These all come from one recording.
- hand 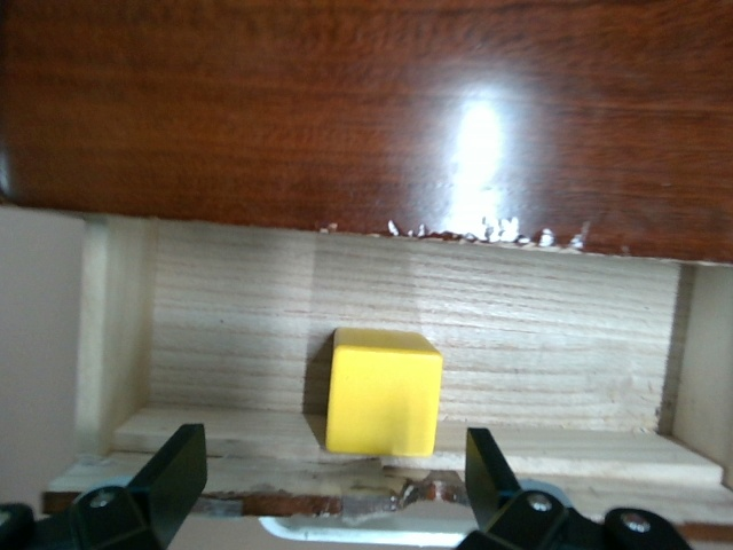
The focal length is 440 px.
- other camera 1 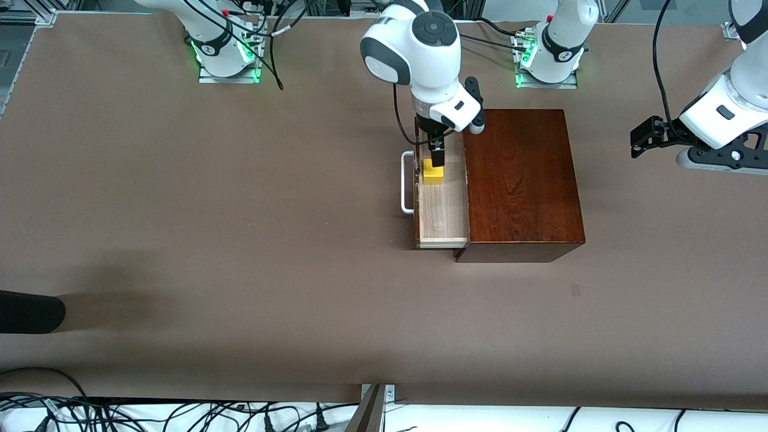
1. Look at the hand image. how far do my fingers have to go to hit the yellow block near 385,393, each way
Right by 0.7 inches, up by 0.1 inches, forward by 1.5 inches.
